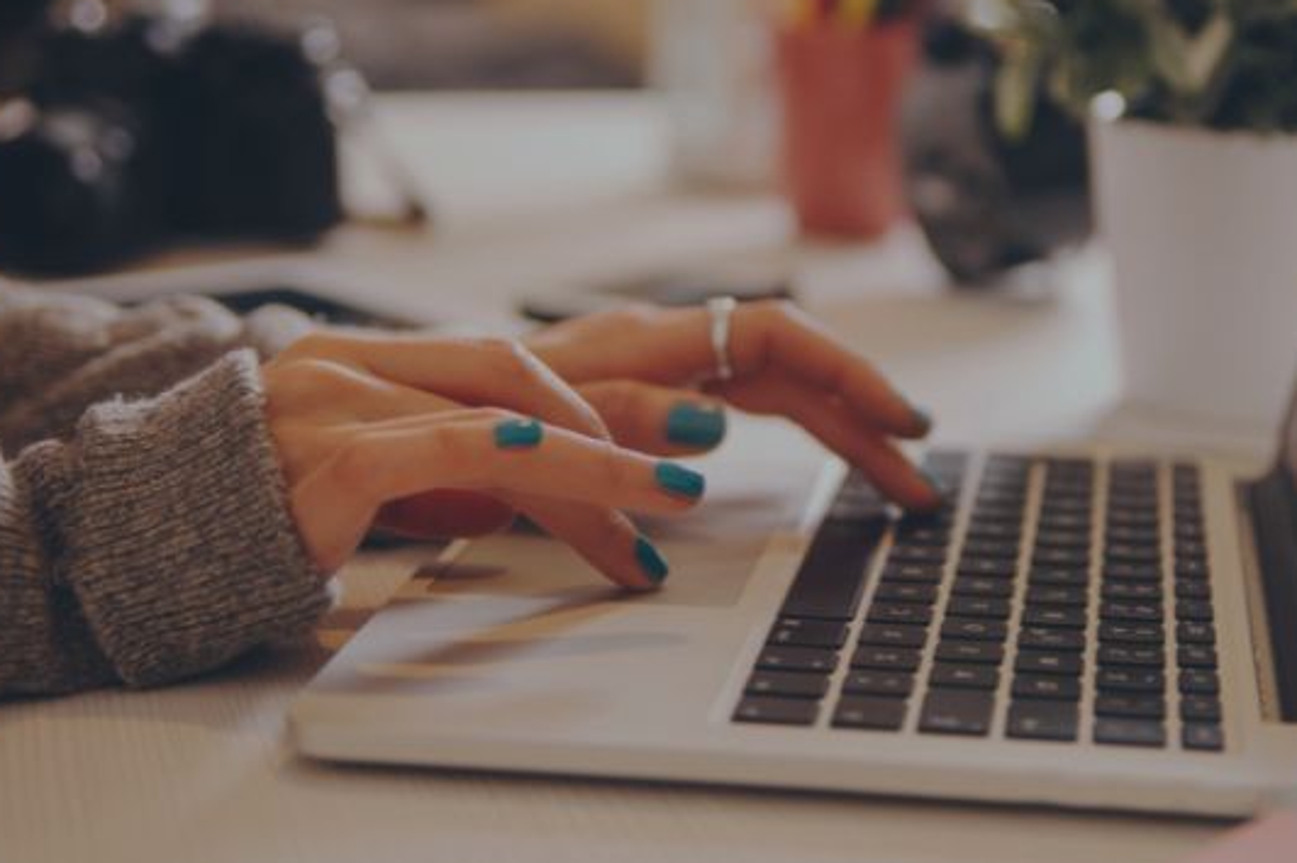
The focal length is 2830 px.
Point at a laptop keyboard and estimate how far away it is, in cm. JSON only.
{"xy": [1008, 613], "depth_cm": 63.0}
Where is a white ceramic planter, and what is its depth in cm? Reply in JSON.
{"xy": [1217, 259], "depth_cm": 82.2}
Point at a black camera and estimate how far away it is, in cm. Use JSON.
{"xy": [149, 137], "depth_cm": 101.5}
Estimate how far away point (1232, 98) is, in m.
0.82
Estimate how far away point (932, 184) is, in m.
0.99
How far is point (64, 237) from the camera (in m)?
0.96
